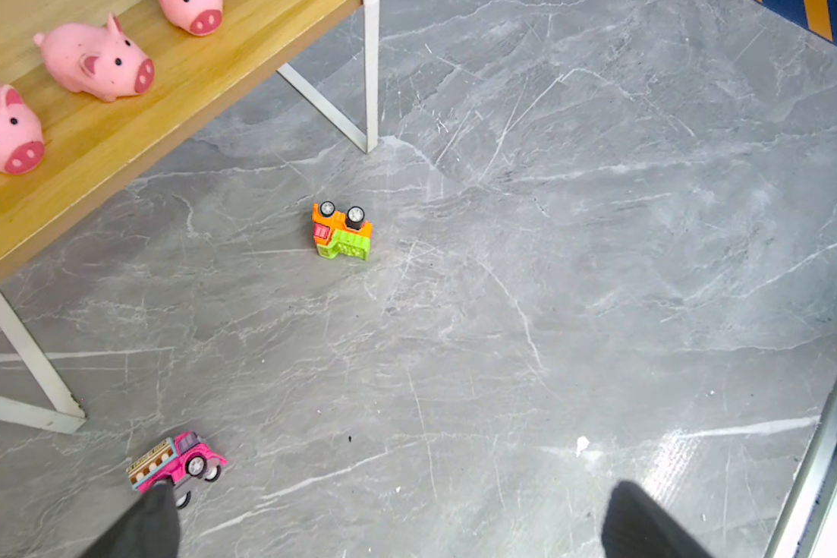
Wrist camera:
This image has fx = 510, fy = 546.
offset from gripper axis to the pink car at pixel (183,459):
Left by 13 cm, down by 17 cm
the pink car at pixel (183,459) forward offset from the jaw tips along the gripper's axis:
16 cm
